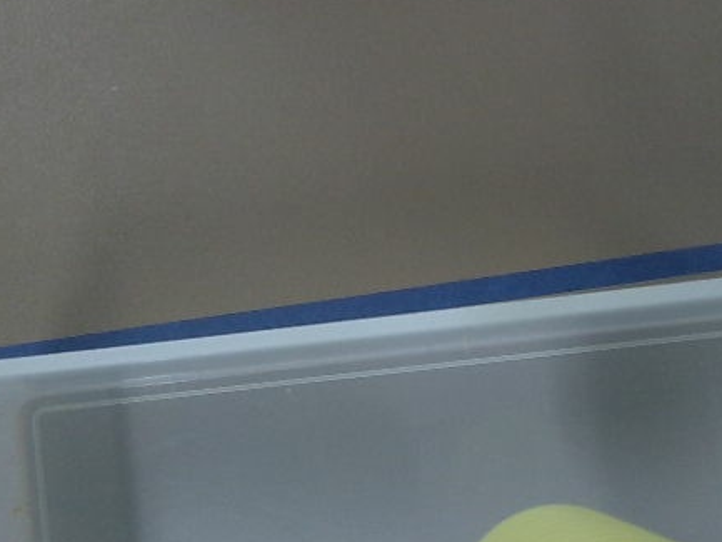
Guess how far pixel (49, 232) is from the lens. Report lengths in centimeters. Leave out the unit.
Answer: 30.7
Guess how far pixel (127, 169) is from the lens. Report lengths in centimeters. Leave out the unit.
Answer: 30.6
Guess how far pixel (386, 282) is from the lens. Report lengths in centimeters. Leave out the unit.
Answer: 29.1
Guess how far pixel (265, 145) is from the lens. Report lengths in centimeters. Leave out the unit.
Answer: 30.1
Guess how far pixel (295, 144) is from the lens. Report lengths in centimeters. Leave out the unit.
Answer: 30.0
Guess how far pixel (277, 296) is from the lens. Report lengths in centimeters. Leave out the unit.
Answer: 29.5
